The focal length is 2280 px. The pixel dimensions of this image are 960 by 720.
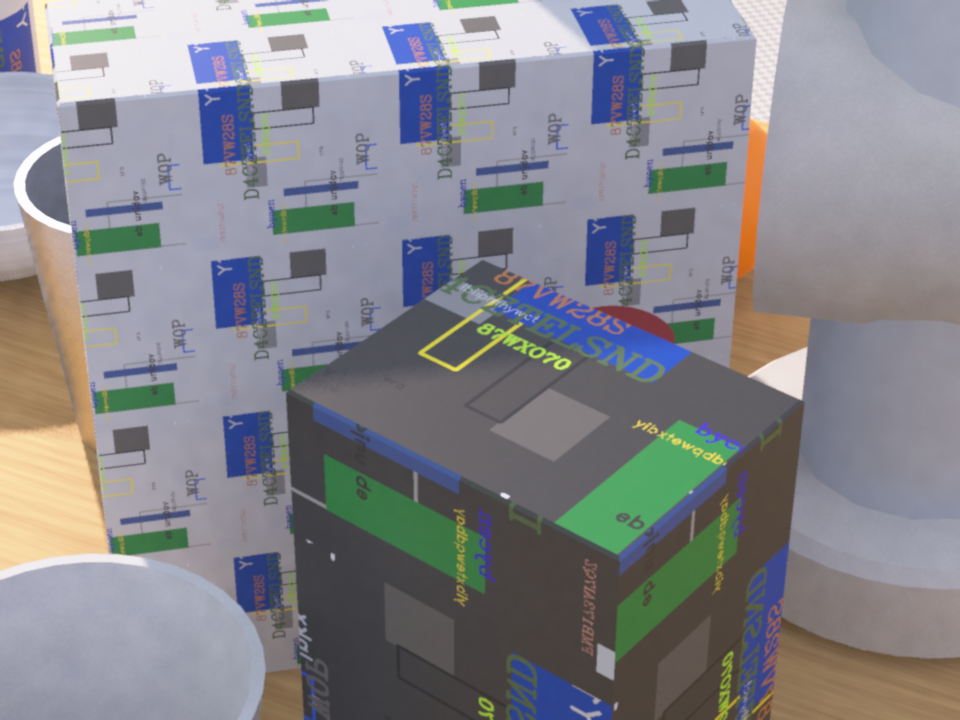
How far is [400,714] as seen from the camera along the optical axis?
53.9 centimetres

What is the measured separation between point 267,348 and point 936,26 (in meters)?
0.20

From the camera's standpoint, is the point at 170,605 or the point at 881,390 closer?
the point at 170,605

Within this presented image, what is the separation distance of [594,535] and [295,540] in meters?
0.09

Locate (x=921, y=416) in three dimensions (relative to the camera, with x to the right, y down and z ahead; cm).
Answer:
(12.7, 1.6, 65.7)

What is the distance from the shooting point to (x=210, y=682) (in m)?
0.57

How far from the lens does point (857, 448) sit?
2.210ft

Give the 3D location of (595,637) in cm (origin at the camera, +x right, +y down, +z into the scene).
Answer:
(2.4, 5.8, 47.9)

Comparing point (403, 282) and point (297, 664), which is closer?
point (403, 282)

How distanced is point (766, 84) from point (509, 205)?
2064 millimetres

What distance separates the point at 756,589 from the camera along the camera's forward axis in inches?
20.71

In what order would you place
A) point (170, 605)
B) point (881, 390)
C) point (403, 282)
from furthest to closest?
point (881, 390), point (403, 282), point (170, 605)

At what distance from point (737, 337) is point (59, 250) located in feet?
0.83

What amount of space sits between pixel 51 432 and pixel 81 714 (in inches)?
7.84

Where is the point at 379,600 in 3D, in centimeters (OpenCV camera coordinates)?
(-2.3, 5.5, 52.3)

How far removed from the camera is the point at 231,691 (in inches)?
22.00

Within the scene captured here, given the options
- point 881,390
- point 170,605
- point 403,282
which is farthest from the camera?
point 881,390

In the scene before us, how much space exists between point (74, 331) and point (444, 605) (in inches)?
9.98

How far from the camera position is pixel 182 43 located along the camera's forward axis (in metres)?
0.58

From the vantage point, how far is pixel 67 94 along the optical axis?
1.824 ft

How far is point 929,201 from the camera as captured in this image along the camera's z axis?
1.990 ft

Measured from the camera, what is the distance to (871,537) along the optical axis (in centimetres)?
67.2
